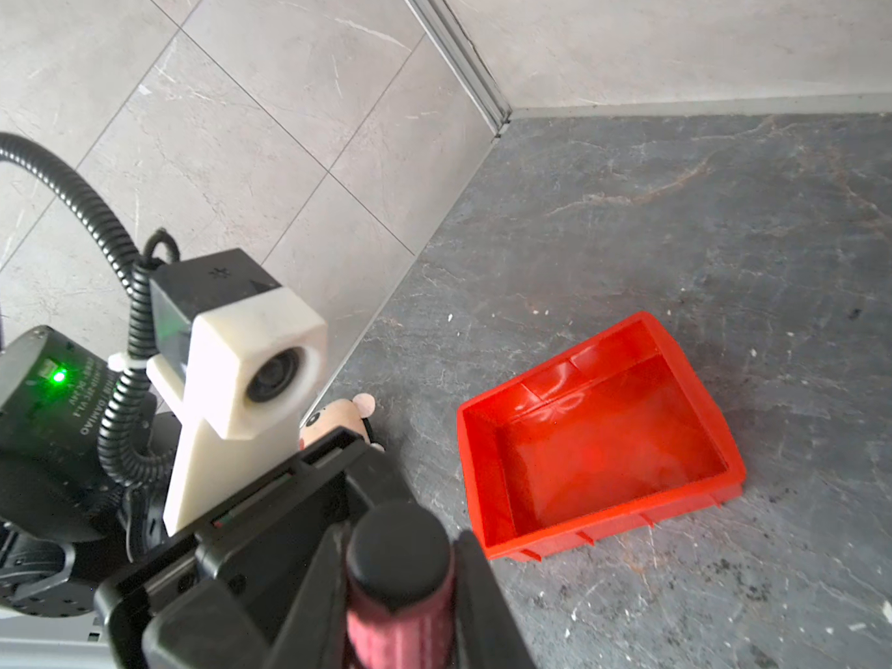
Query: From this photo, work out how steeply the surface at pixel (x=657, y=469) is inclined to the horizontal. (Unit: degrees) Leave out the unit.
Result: 0
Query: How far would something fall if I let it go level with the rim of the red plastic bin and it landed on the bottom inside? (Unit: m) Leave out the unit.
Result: 0.062
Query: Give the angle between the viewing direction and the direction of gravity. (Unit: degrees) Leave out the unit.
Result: 48
